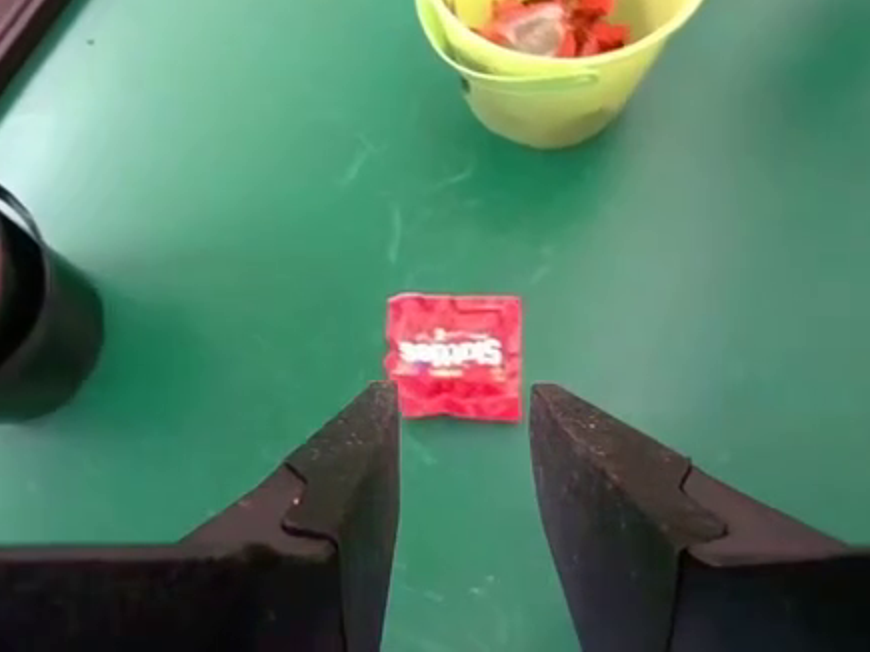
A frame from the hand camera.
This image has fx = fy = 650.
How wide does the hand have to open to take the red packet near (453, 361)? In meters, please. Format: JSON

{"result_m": 0.077}

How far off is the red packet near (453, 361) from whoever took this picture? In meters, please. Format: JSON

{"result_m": 0.375}

